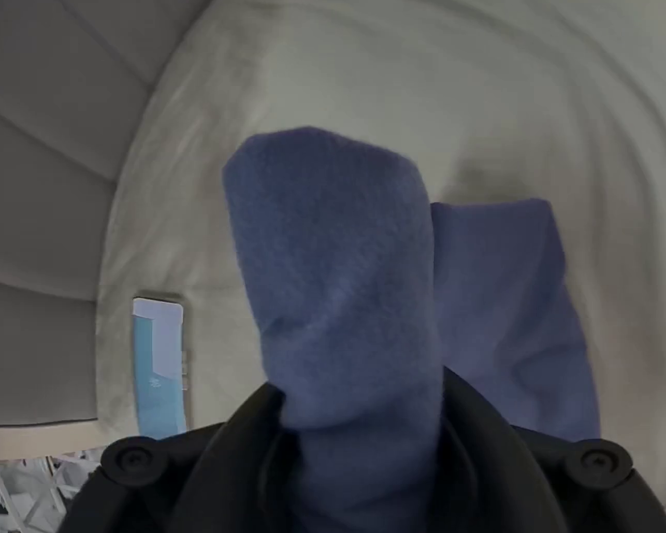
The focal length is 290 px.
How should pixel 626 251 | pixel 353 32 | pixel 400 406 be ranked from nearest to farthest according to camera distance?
pixel 400 406
pixel 626 251
pixel 353 32

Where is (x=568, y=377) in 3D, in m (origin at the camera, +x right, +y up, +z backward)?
(0.151, -0.081, -0.145)

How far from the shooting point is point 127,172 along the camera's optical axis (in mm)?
325

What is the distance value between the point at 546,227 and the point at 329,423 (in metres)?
0.18

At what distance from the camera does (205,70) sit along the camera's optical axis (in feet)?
1.02

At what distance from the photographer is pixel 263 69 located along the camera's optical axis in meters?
0.27

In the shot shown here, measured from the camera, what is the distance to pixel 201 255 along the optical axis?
0.838 ft

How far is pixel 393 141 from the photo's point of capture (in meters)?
0.21

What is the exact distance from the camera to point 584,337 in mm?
150

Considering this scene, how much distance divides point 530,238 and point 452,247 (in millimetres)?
56

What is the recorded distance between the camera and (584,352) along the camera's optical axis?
0.15 m

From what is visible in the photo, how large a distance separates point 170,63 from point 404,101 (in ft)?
1.31

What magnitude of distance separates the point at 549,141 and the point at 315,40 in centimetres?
26.3

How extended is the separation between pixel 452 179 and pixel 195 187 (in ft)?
0.79

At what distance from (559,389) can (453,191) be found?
0.524 feet

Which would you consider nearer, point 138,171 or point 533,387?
point 533,387

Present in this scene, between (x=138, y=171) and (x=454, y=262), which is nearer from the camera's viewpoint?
(x=454, y=262)

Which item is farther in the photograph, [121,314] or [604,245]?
[121,314]

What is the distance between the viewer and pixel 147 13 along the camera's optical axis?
284mm

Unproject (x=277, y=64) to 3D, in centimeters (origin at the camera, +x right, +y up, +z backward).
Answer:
(-6.7, 21.8, -26.9)

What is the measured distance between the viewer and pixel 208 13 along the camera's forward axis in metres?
0.36

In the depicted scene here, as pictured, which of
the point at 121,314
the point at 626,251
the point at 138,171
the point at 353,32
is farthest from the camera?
the point at 138,171

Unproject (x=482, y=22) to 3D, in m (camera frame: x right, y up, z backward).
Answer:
(0.150, 0.250, -0.203)
